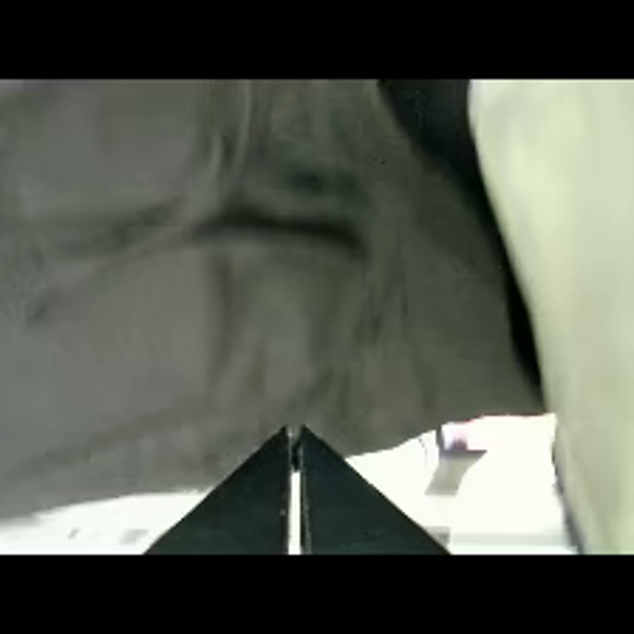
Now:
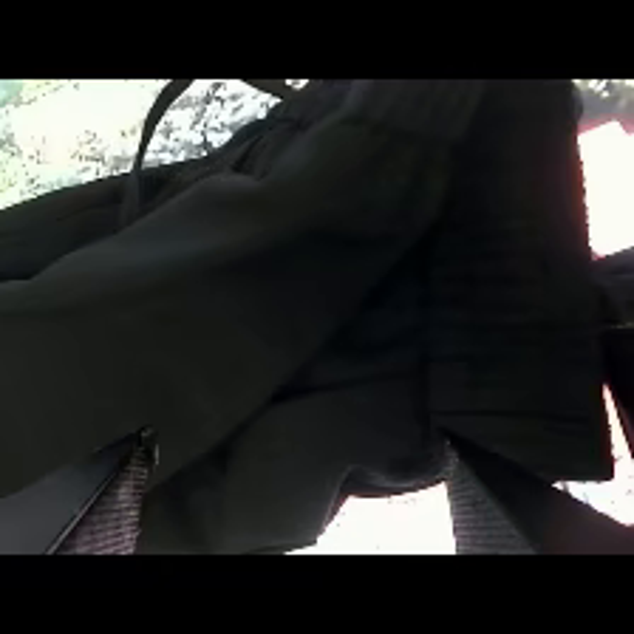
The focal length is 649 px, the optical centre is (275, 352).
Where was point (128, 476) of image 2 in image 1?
on the gripper
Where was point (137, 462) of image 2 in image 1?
on the gripper
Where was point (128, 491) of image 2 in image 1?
on the gripper
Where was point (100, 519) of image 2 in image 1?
on the gripper
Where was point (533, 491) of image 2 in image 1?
on the gripper
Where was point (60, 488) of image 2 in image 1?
on the gripper
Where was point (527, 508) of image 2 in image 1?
on the gripper
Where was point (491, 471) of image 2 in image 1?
on the gripper
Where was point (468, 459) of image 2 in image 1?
on the gripper
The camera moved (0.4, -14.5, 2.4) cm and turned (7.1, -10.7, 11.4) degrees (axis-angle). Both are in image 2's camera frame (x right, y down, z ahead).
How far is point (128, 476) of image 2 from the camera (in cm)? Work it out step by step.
In image 1: it moves with the camera, so can't triangulate
Depth by eye ≈ 16.9 cm
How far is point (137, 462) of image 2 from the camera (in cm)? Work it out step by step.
In image 1: it moves with the camera, so can't triangulate
Depth by eye ≈ 17.5 cm
